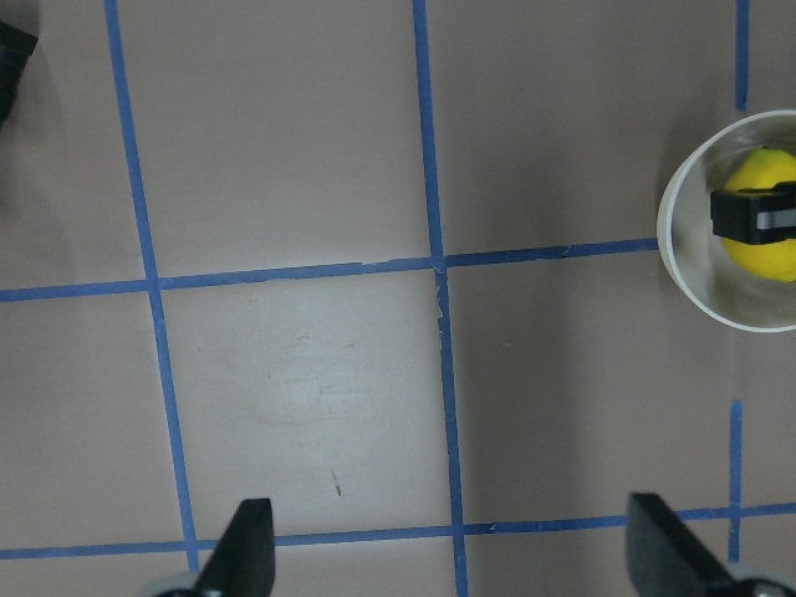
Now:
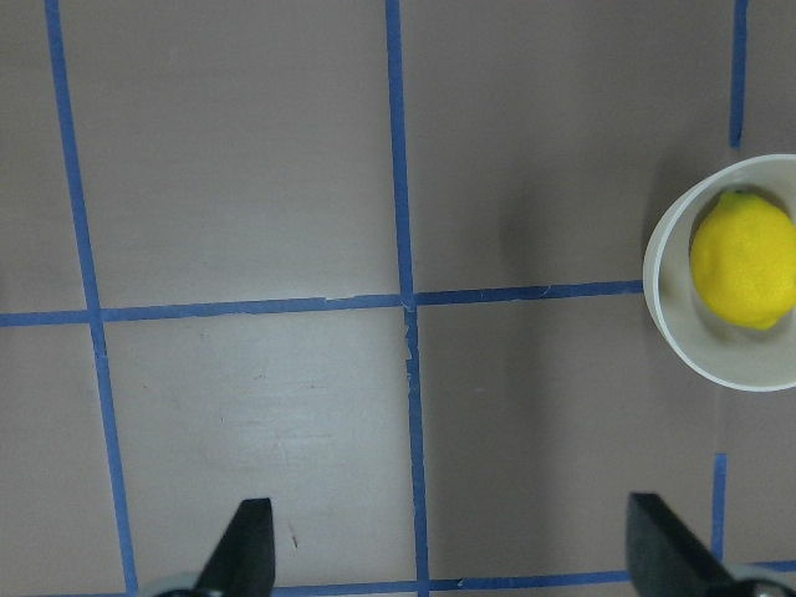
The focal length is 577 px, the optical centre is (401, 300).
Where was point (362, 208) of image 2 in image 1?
[394, 178]
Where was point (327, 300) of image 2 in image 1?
[363, 264]
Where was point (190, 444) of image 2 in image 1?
[241, 401]
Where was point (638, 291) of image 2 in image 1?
[655, 248]
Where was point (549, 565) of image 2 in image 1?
[576, 509]
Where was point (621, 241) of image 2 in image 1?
[636, 201]
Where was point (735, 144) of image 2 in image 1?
[741, 106]
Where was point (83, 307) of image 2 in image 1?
[142, 277]
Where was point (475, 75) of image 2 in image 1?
[496, 50]
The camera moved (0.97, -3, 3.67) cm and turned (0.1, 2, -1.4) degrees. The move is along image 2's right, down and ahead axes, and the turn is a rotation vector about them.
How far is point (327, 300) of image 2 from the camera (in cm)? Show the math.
In image 1: (363, 264)
Lens distortion: small
With the camera's turn undone = (363, 264) rotated by (-0.1, -2, 1.4) degrees = (344, 264)
Shift in y = 264 − 300 = -36 px
Pixels from centre = 264 − 300 = -36 px
Depth = (focal length × move down − pixels from centre × move ahead) / shift = (577 × (-3) − (-36) × 3.67) / (-36) = (-1731 − (-132.12)) / (-36) = -1598.88 / (-36) = 44.4 cm
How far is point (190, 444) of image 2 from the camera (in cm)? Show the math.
In image 1: (241, 401)
Lens distortion: small
With the camera's turn undone = (241, 401) rotated by (-0.1, -2, 1.4) degrees = (217, 399)
Shift in y = 399 − 444 = -45 px
Pixels from centre = 399 − 300 = 99 px
Depth = (focal length × move down − pixels from centre × move ahead) / shift = (577 × (-3) − 99 × 3.67) / (-45) = (-1731 − 363.33) / (-45) = -2094.33 / (-45) = 46.5 cm
